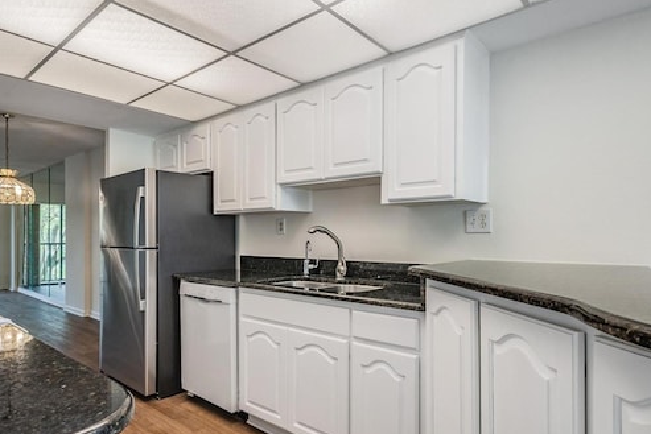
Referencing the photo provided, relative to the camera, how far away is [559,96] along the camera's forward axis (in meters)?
1.99

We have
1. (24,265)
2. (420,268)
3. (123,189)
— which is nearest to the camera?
(420,268)

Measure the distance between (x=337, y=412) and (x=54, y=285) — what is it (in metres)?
6.39

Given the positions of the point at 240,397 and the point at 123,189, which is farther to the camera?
the point at 123,189

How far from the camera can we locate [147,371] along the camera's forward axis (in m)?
2.64

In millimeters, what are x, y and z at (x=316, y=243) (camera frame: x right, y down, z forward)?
(-71, 187, 2800)

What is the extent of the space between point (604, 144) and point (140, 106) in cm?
276

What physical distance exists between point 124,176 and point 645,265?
117 inches

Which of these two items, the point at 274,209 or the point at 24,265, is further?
the point at 24,265

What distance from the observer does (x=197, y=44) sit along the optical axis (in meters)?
2.01

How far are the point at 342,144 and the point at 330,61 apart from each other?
444mm

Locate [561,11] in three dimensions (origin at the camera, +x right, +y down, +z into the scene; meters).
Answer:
(0.97, -0.85, 1.81)

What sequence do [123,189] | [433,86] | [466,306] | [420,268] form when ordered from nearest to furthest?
1. [466,306]
2. [420,268]
3. [433,86]
4. [123,189]

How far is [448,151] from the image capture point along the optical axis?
1.92 m

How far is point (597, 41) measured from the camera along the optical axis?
1906mm

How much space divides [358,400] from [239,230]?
1886mm

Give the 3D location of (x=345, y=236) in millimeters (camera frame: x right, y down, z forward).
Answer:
(121, 133, 2644)

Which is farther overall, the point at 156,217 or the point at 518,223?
the point at 156,217

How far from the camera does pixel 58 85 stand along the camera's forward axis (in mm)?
2451

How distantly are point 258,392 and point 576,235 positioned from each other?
1764 millimetres

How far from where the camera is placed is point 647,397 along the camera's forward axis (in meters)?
0.74

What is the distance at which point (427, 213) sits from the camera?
2.31 meters

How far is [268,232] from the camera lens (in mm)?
3109
